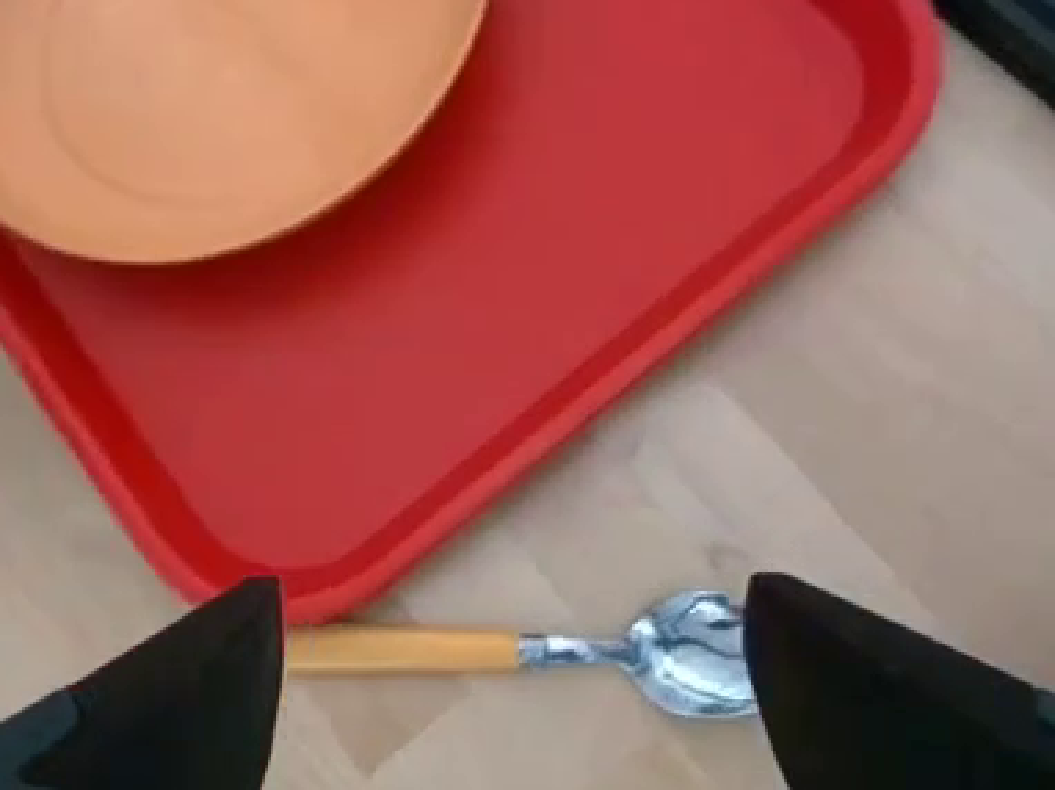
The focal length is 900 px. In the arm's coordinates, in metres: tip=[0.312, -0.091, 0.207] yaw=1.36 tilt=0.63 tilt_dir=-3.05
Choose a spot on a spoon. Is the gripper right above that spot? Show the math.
Spoon: at (586, 644)
Where the gripper would land: (579, 652)
Gap right in the picture ≈ 0.003 m
Gap up in the picture ≈ 0.003 m
Picture right, in the arm's axes = (cos(yaw), sin(yaw)) = (cos(1.36), sin(1.36)) = (0.209, 0.978)
Picture up, in the arm's axes = (-sin(yaw), cos(yaw)) = (-0.978, 0.209)
Move = gap right * picture right + gap up * picture up = 0.003 * (0.209, 0.978) + 0.003 * (-0.978, 0.209) = (-0.002, 0.004) m
Target = tip + move = (0.312, -0.091) + (-0.002, 0.004) = (0.310, -0.087) m
Length of the move = sqrt((-0.002)^2 + 0.004^2) = 0.004 m
Lined up (within 0.02 m)? 0.004 < 0.02, so yes
